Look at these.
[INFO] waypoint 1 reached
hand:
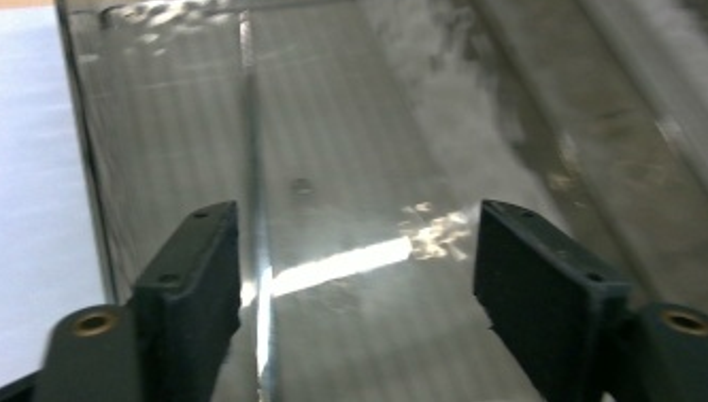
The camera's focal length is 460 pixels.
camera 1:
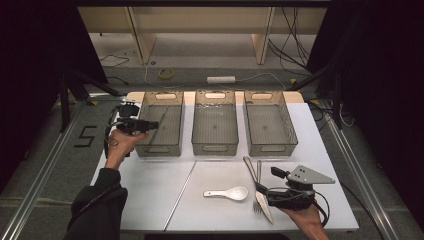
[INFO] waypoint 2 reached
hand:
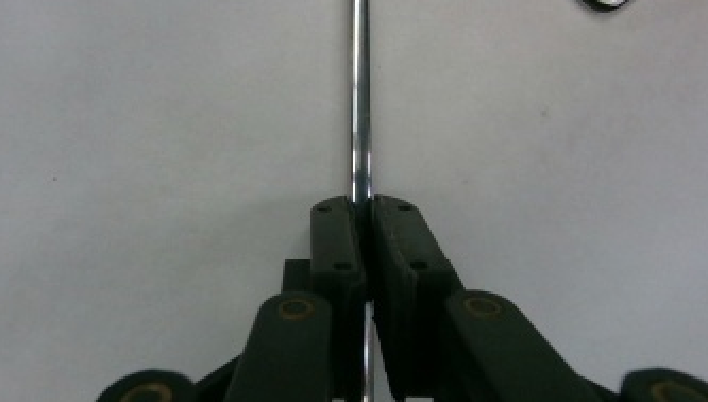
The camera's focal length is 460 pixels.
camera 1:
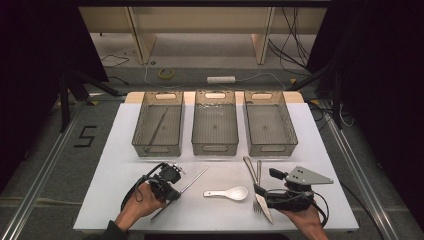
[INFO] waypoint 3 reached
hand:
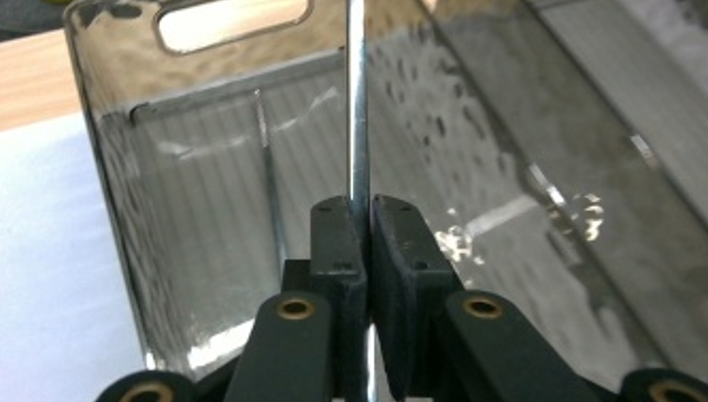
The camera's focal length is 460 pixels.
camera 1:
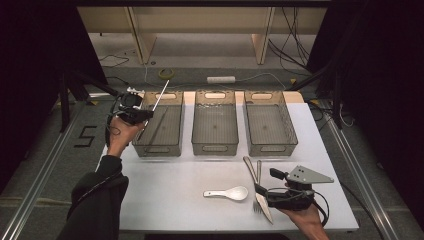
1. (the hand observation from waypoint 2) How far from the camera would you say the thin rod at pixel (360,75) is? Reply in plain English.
Close to 0.111 m.
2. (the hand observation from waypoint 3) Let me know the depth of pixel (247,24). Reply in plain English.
Estimated at 0.259 m.
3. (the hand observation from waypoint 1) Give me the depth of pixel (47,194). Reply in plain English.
0.188 m or so.
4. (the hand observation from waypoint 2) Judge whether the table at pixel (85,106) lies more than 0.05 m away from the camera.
yes
